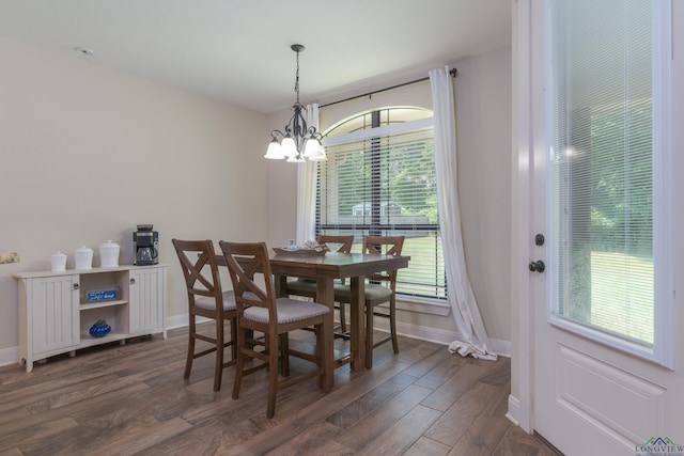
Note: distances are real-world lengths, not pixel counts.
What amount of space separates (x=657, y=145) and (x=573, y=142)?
45 centimetres

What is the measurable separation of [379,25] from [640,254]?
7.85 feet

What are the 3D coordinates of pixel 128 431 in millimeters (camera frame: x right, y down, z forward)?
(-1137, 1089, 1960)

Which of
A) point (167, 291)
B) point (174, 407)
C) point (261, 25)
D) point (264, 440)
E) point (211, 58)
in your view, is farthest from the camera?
point (167, 291)

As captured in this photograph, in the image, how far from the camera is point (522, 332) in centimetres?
198

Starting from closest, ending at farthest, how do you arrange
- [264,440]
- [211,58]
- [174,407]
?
[264,440] → [174,407] → [211,58]

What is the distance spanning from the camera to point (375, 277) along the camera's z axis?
3.45 m

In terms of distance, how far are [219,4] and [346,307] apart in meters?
3.23

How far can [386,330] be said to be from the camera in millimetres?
3961

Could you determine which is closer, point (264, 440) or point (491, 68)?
point (264, 440)

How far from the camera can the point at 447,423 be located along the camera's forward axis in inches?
81.0

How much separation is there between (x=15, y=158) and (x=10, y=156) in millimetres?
36

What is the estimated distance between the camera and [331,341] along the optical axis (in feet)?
8.04

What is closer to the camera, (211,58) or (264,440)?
(264,440)

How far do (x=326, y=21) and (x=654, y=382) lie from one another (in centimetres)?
289

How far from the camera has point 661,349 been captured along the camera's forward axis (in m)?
1.27

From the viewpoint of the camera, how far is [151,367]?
2.88 m

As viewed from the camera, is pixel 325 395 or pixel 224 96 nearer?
pixel 325 395

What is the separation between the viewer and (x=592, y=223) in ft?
5.32

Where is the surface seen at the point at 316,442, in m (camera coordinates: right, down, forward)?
(-0.13, 1.08, 1.85)

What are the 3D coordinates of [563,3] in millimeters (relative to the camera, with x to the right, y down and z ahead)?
(1072, -1085, 1776)

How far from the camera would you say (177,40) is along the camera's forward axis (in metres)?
3.07

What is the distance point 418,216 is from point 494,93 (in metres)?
1.33
